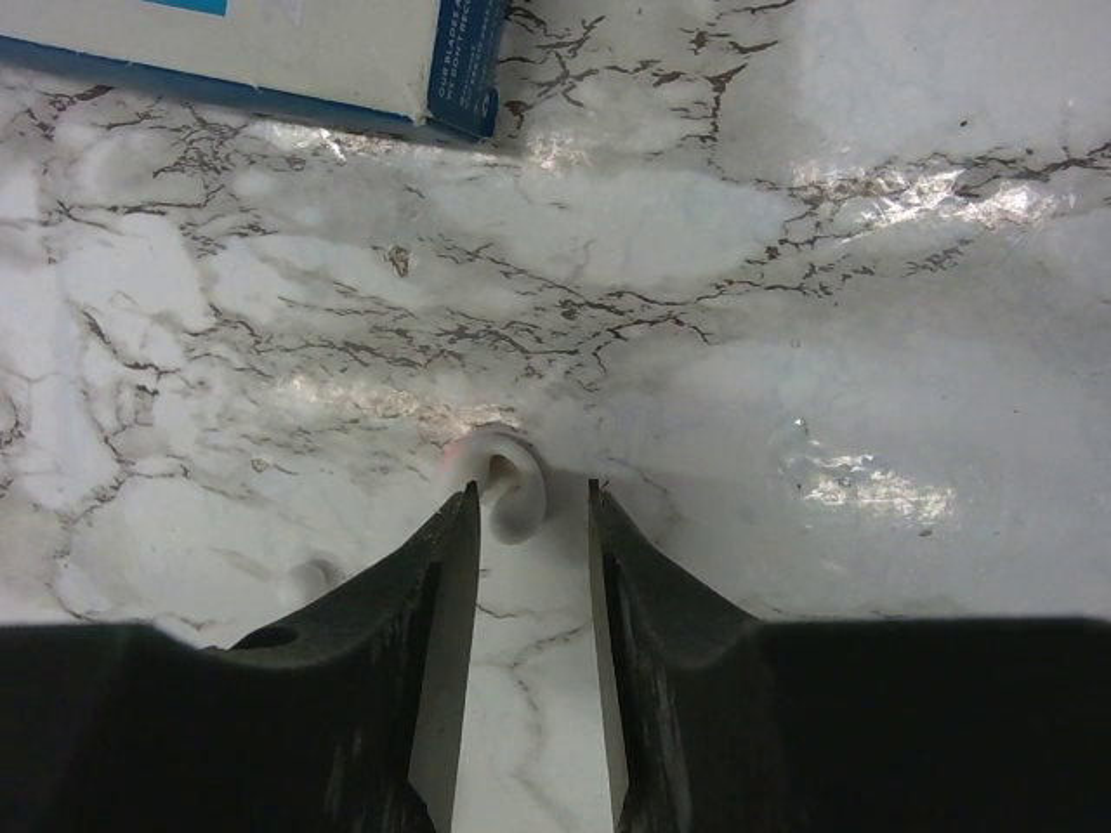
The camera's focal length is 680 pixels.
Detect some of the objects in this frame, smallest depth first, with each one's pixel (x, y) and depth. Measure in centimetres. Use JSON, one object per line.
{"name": "blue and white box", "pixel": [389, 65], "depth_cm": 11.4}
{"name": "small white round object", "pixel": [507, 476], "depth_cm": 16.7}

